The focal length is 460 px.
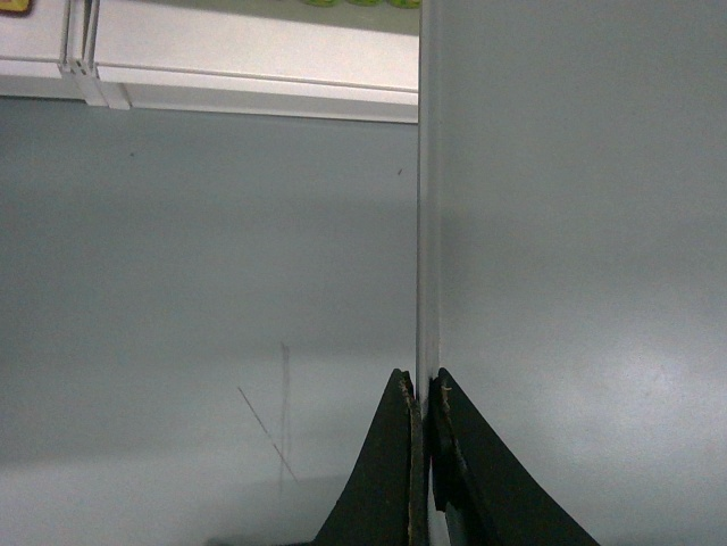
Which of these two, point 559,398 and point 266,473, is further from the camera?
point 266,473

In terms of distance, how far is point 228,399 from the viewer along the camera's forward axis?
2.899ft

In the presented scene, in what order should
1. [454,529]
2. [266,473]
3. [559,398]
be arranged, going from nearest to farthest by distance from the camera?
[454,529] < [559,398] < [266,473]

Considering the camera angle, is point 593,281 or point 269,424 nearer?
point 593,281

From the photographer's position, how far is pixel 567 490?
113 millimetres

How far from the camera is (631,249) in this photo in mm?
124

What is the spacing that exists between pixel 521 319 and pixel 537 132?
5.4 centimetres

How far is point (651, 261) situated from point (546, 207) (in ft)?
0.107

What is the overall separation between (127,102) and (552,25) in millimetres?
1084

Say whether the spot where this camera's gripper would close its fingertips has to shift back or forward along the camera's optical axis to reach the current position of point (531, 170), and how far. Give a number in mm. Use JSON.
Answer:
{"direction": "forward", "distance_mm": 24}

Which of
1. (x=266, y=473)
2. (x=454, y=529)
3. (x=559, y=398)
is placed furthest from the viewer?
(x=266, y=473)

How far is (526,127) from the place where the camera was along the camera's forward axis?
128 mm

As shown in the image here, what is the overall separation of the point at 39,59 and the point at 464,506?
1.046 metres

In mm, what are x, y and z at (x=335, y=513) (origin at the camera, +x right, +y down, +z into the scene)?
(-5, 32, 62)

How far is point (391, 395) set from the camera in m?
0.086

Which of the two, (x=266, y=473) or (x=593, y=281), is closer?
(x=593, y=281)

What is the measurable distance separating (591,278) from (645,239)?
0.069 feet

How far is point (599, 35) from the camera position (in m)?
0.137

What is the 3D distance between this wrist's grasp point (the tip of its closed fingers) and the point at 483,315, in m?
0.028

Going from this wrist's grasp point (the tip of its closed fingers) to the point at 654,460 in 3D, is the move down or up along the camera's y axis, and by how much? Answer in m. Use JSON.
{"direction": "down", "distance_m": 0.024}

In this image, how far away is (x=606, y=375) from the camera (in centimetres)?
11.6

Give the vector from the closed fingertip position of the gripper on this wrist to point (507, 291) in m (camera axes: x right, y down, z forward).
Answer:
(0.025, -0.019, 0.017)

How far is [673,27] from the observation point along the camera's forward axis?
5.44 inches

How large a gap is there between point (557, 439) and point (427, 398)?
42mm

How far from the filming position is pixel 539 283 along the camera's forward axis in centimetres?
11.7

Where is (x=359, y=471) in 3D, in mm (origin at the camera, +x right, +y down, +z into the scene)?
(-2, 29, 68)

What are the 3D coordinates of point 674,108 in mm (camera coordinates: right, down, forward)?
(89, -51, 135)
